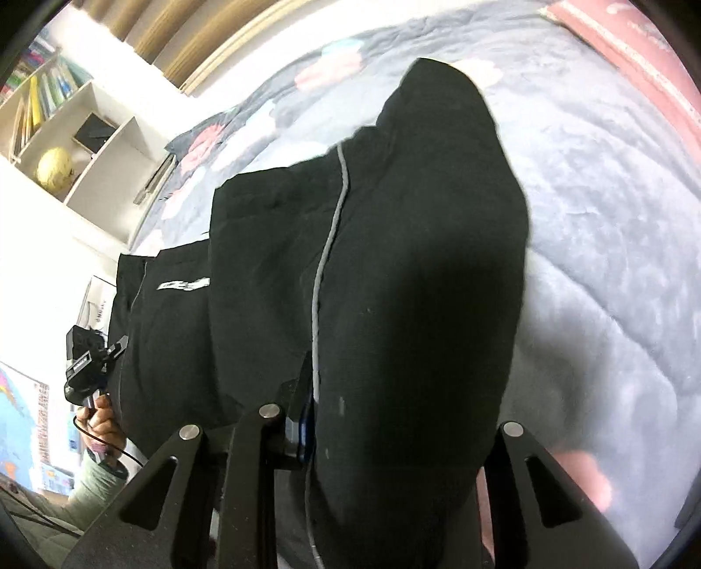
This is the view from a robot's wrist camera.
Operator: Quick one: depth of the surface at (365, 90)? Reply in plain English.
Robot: About 0.392 m.
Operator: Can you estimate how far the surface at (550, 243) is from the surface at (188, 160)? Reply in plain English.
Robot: 1.148 m or so.
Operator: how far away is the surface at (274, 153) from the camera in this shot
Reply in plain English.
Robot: The camera is 0.442 m from the surface at (274, 153).
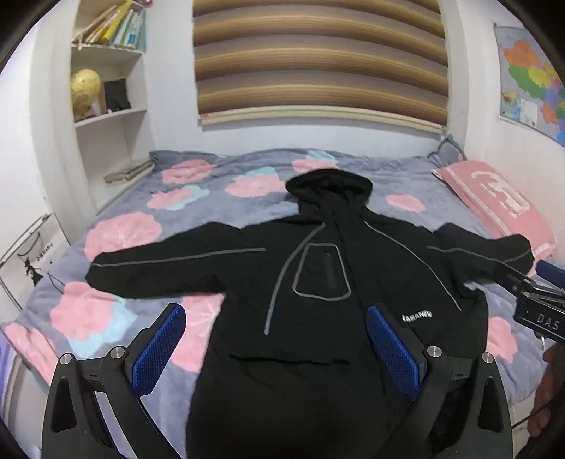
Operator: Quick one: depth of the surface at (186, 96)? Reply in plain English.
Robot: About 0.852 m.
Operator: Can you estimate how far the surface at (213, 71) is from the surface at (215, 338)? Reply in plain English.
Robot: 1.094 m or so.
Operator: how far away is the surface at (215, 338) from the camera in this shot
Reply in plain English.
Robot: The camera is 0.289 m from the surface at (215, 338).
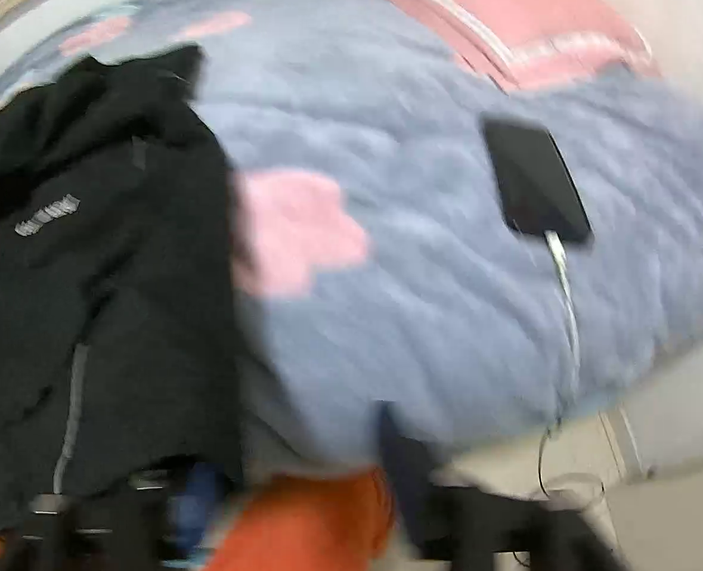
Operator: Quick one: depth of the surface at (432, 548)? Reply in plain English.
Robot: About 0.060 m.
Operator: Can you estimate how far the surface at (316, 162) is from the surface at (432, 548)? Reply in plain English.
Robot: 0.271 m or so.
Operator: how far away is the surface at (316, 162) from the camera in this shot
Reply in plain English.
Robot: The camera is 0.280 m from the surface at (316, 162).
